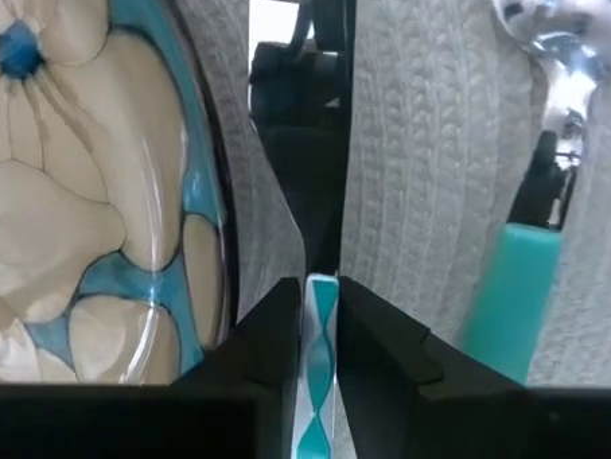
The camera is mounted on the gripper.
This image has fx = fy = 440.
Q1. what sideways move puts the gripper in line with the teal-handled spoon at pixel x=525, y=277?
Options: left: 4.1 cm | right: 4.1 cm
A1. right: 4.1 cm

Q2. Estimate the distance from the fingertips to the thin teal-patterned handle at pixel x=319, y=365.
Options: 11.6 cm | 2.4 cm | 5.3 cm
A2. 2.4 cm

